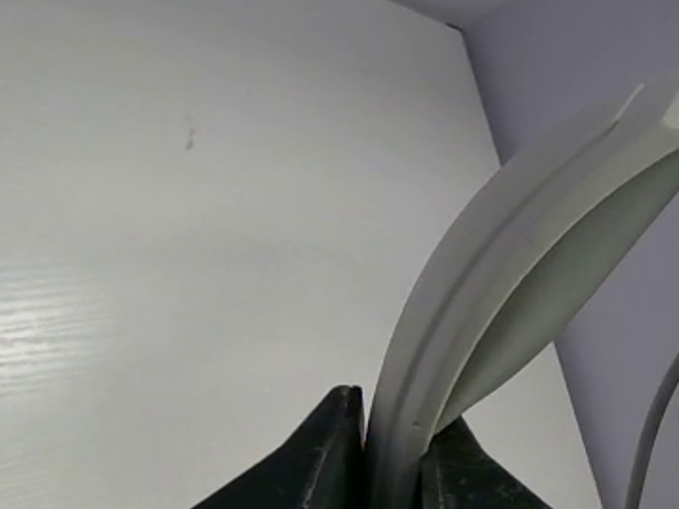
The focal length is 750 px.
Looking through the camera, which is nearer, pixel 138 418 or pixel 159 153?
pixel 138 418

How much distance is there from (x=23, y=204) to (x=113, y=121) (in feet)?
0.294

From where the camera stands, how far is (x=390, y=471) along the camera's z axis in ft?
0.355

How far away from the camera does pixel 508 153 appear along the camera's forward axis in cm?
87.3

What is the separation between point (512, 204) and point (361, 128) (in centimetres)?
58.5

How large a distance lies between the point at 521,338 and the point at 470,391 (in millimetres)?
12

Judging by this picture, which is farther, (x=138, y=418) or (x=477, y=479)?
(x=138, y=418)

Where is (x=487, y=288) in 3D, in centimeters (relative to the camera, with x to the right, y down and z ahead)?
(2.1, 0.5, 10.4)

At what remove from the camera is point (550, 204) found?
0.103 m

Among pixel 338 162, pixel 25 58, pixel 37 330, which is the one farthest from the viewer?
pixel 338 162

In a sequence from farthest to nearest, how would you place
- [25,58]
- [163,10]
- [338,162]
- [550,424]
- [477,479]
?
1. [550,424]
2. [338,162]
3. [163,10]
4. [25,58]
5. [477,479]

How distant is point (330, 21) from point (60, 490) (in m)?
0.485

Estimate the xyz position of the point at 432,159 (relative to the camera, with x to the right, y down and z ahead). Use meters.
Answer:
(0.095, -0.095, 0.760)

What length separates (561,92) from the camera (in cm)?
83.4

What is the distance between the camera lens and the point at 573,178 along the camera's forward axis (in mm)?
102

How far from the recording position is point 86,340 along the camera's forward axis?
0.416 meters

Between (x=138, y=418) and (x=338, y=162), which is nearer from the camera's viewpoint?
(x=138, y=418)

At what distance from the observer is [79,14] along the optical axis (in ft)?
1.614

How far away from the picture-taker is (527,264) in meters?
0.104

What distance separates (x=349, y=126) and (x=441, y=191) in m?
0.133

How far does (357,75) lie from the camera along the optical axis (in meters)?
0.710

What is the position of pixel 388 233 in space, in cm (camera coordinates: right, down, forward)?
(4.4, -1.8, 65.7)

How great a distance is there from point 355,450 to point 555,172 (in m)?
0.056
